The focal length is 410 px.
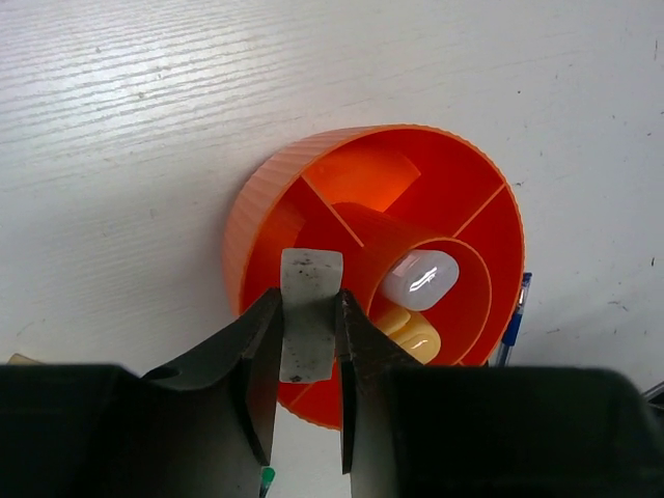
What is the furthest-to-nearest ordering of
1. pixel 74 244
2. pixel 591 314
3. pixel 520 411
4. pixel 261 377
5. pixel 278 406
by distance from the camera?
pixel 591 314, pixel 278 406, pixel 74 244, pixel 261 377, pixel 520 411

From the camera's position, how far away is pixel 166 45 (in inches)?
8.40

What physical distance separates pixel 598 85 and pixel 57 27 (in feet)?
1.233

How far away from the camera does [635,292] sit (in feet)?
1.355

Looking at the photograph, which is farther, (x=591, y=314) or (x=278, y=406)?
(x=591, y=314)

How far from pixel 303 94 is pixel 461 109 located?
11.7 cm

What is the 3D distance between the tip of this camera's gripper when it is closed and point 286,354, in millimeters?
22

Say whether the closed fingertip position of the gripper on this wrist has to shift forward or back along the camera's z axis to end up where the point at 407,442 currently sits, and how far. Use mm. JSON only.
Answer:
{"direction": "back", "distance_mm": 112}

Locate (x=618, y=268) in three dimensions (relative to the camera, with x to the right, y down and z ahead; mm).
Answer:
(288, 15, 394)

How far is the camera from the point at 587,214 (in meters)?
0.360

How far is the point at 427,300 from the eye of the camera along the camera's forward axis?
0.164 m

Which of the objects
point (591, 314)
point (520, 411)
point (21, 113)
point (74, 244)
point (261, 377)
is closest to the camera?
point (520, 411)

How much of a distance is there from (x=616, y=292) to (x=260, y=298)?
0.413m

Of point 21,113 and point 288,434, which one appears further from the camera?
point 288,434

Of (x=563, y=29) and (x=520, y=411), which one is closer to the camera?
(x=520, y=411)

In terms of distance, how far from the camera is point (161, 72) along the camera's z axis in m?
0.216

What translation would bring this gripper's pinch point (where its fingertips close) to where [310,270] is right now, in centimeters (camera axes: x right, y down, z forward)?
(0.1, -1.1, -1.0)

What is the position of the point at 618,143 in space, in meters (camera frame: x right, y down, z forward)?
(0.257, -0.095, 0.351)

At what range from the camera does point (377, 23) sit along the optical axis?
0.250 m

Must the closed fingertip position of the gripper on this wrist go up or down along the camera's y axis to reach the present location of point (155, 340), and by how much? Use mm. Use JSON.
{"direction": "down", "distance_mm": 37}

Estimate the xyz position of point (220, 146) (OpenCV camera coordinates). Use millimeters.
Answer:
(-60, -62, 236)

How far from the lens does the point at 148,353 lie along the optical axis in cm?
25.1

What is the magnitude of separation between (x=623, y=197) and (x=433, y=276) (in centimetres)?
31.8

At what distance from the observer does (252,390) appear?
0.299 feet

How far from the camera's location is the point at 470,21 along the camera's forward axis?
0.272 m

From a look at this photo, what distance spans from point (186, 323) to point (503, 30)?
11.54 inches

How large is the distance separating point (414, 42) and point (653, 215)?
1.015ft
